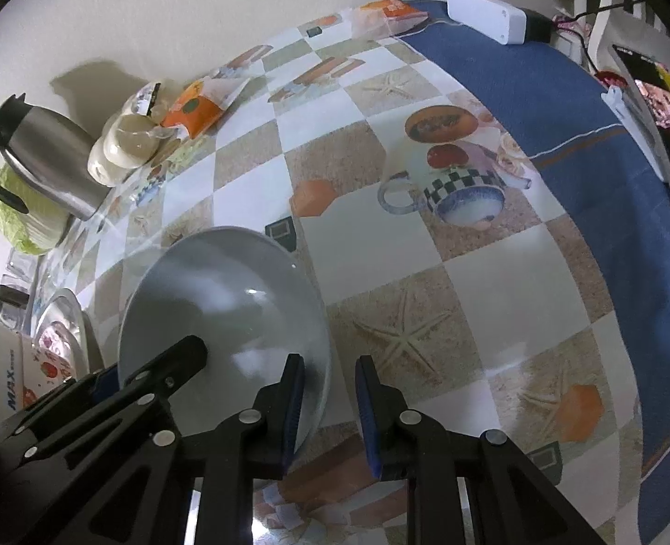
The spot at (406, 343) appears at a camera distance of 5.1 in.
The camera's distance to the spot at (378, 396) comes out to 3.3 in.
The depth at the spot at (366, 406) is 3.3 in.
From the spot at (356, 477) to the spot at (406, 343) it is 2.8 in.
